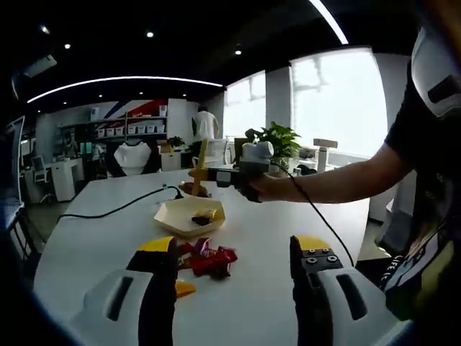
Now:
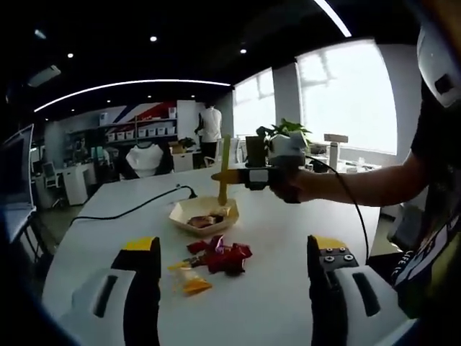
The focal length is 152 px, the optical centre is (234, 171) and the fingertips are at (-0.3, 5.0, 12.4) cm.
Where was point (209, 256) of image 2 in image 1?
[194, 259]
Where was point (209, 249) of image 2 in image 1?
[194, 251]
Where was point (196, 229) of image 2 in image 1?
[181, 231]
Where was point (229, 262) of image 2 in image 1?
[214, 266]
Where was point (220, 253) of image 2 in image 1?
[205, 256]
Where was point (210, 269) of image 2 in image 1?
[195, 272]
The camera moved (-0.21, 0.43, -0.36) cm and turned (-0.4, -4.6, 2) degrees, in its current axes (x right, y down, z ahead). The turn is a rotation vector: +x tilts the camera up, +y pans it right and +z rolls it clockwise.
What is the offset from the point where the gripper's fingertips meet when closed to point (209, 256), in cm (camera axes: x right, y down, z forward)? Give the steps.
Match in image 1: (194, 259)
Lens distortion: too large to triangulate
Estimated depth ≈ 26.0 cm
Right of the camera ≈ -4.8 cm
Down from the camera ≈ 16.6 cm
Offset = (right, down, depth) - fingertips = (-4.8, 16.6, 26.0) - (-0.3, 5.0, 12.4) = (-4.5, 11.6, 13.6) cm
Between the fingers? no
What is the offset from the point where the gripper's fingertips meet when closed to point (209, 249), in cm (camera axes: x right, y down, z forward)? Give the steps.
Match in image 1: (194, 251)
Lens distortion: too large to triangulate
Estimated depth ≈ 28.1 cm
Right of the camera ≈ -5.3 cm
Down from the camera ≈ 16.1 cm
Offset = (right, down, depth) - fingertips = (-5.3, 16.1, 28.1) - (-0.3, 5.0, 12.4) = (-5.0, 11.1, 15.7) cm
Between the fingers? no
